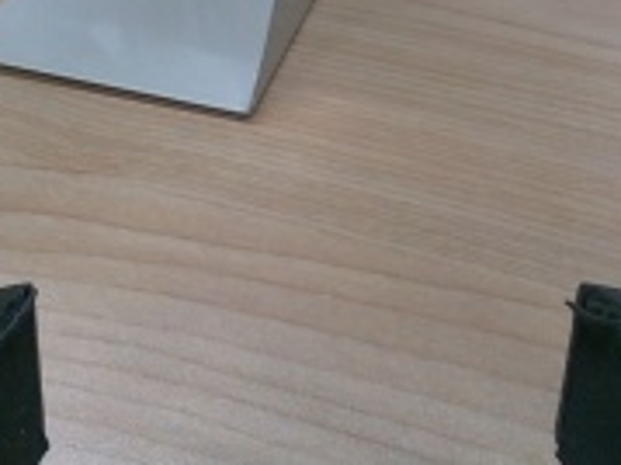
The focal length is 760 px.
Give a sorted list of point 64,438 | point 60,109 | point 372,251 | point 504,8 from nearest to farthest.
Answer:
1. point 64,438
2. point 372,251
3. point 60,109
4. point 504,8

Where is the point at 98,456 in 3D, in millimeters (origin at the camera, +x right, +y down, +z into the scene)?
(-38, 40, 129)

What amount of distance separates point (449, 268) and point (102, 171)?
0.08 m

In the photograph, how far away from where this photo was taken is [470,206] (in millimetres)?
163

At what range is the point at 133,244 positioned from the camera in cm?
15.7

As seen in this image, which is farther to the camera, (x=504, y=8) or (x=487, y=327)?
(x=504, y=8)

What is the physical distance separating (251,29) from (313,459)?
116mm

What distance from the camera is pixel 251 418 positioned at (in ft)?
0.44

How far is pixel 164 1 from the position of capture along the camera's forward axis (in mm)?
206

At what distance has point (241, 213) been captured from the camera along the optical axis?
0.533 feet

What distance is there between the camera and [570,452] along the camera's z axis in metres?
0.09

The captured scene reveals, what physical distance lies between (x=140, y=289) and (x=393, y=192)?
5.8 cm

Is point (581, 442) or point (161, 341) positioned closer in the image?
point (581, 442)

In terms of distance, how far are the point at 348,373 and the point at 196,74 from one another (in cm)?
8.7

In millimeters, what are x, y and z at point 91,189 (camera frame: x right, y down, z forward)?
(-49, -10, 167)

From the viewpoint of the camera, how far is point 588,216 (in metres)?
0.16

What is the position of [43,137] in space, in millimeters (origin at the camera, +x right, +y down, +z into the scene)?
(-64, -23, 177)

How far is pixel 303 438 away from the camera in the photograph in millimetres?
131

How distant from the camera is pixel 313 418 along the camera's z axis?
0.438 ft

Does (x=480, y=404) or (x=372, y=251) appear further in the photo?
(x=372, y=251)

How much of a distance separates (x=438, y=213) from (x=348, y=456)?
0.188ft

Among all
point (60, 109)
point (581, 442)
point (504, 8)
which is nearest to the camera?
point (581, 442)

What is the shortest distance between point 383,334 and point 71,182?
0.08 meters
